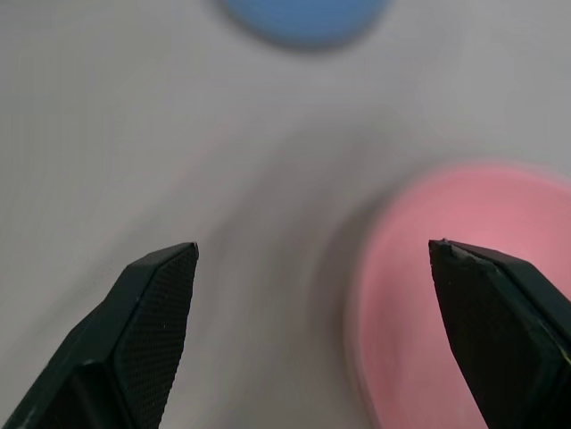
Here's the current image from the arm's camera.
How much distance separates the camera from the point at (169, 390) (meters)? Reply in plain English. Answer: I'd estimate 0.078 metres.
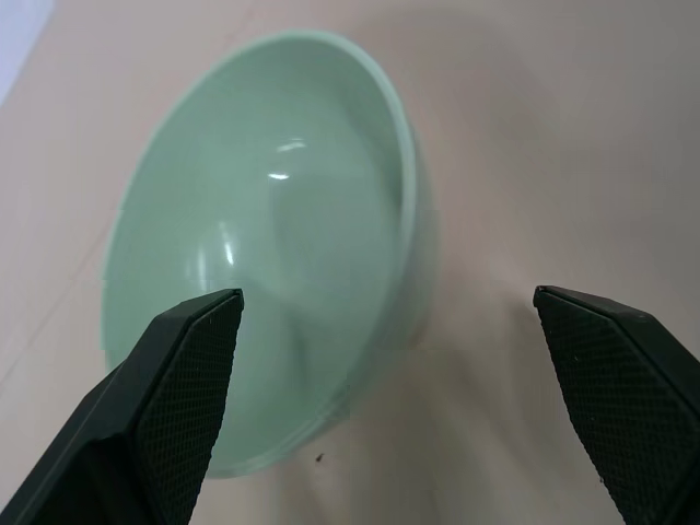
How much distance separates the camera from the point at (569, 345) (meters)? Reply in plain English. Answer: I'd estimate 0.089 metres.
